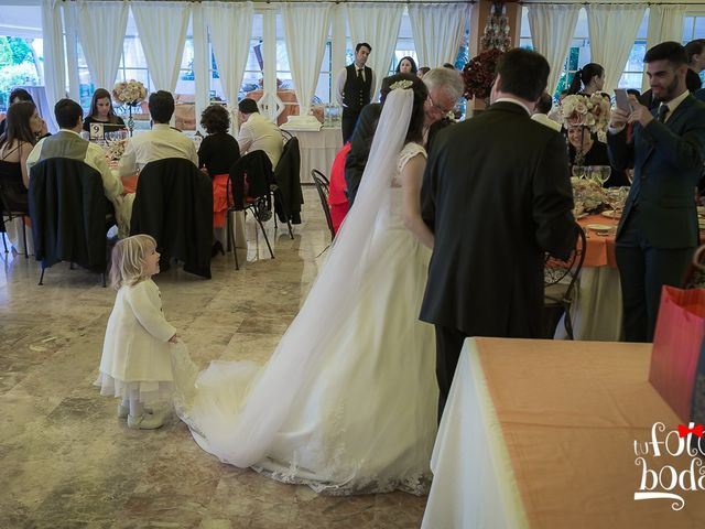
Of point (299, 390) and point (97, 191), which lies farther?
point (97, 191)

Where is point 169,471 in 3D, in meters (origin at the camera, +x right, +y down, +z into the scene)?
(-0.68, 0.77, 2.62)

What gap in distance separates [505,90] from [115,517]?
1.83m

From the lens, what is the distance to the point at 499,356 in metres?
1.62

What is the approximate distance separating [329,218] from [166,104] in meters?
1.37

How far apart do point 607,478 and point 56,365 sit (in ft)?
10.3

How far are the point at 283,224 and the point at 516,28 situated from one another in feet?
16.6

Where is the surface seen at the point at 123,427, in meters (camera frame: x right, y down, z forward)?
(-0.96, 0.68, 2.97)

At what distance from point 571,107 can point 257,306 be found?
7.47 feet

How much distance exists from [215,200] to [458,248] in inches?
149

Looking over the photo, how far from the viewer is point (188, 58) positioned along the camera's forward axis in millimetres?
10664

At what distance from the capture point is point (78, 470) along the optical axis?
2.61 metres

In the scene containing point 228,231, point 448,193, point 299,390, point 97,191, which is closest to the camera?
point 448,193

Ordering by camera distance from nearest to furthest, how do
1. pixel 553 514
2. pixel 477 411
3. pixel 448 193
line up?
pixel 553 514, pixel 477 411, pixel 448 193

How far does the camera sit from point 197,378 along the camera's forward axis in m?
3.13

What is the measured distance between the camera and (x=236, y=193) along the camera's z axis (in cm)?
547

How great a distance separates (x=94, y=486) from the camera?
250 centimetres

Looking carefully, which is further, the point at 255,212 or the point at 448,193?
the point at 255,212

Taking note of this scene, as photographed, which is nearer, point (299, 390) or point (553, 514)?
point (553, 514)

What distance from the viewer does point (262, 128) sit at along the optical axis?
641 centimetres

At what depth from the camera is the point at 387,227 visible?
2.58 meters

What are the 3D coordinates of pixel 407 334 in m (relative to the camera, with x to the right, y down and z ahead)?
(0.20, 0.25, 2.52)

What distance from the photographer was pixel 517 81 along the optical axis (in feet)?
6.63
